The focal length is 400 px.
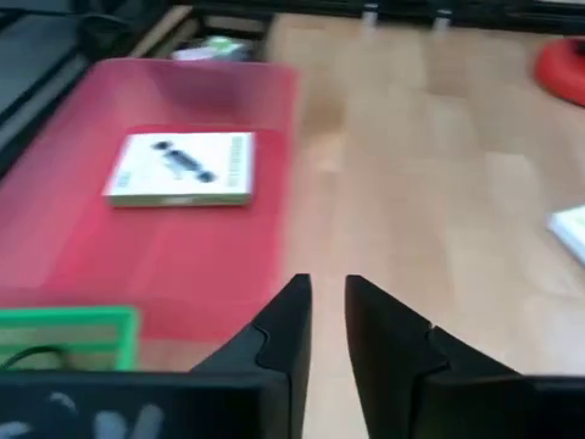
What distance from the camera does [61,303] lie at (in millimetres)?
215

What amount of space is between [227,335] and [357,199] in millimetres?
165

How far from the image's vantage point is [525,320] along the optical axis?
0.883 ft

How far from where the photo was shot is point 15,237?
261mm

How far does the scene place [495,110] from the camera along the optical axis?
0.441m

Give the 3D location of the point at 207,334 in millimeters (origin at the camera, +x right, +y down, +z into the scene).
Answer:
(-54, 73, 249)

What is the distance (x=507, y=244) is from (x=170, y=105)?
0.339 m

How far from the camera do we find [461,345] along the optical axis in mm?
66

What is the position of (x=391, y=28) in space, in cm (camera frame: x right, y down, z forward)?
(14.8, -28.4, 58.6)

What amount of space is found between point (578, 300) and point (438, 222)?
0.112 metres

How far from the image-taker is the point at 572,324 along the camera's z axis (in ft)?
0.873

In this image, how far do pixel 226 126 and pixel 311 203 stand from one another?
0.449 feet

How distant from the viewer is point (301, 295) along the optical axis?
8.8 centimetres

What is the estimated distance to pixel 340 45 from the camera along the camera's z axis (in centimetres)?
54.5

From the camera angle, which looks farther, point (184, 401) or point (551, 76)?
point (551, 76)

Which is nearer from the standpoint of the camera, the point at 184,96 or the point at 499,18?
the point at 184,96

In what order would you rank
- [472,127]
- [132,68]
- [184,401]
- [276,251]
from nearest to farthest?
[184,401] < [276,251] < [132,68] < [472,127]

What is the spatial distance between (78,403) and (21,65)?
2664 mm

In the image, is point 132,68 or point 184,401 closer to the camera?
point 184,401

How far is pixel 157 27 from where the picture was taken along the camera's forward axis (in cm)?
55.1

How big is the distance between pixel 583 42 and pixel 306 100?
1.115 feet

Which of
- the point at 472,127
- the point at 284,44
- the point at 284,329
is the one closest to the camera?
the point at 284,329

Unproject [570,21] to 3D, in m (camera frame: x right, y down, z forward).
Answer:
(0.398, -0.283, 0.560)
